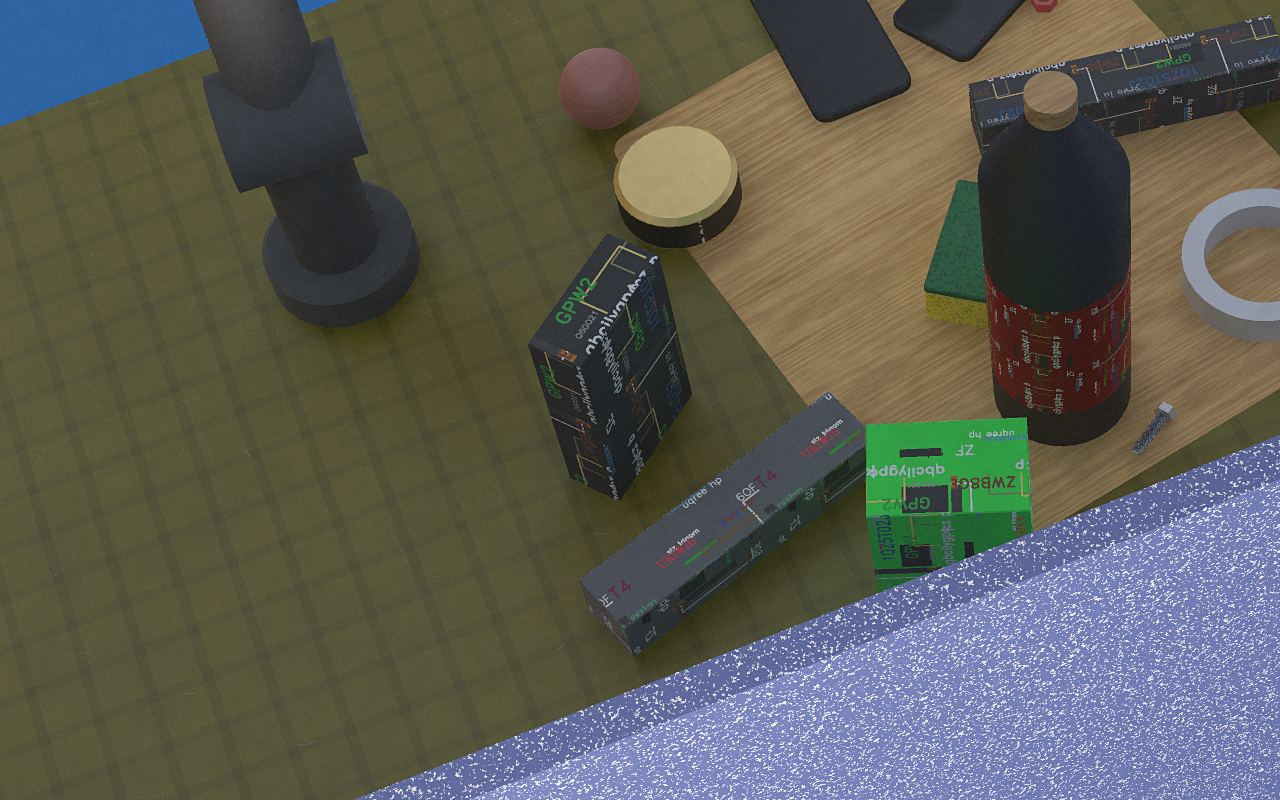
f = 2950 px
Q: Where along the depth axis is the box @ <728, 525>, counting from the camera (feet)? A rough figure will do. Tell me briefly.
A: Around 6 ft.
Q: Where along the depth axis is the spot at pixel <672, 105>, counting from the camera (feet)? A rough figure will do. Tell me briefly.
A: Around 7 ft.
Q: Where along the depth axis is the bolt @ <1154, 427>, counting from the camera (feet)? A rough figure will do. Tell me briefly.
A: Around 6 ft.
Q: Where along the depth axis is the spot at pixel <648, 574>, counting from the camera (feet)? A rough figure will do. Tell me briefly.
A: Around 6 ft.
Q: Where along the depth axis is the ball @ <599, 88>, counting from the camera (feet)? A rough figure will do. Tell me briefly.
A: Around 7 ft.
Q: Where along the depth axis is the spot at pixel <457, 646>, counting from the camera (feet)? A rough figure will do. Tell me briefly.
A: Around 6 ft.
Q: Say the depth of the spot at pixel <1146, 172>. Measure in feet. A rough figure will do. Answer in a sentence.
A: It's roughly 7 ft from the lens.
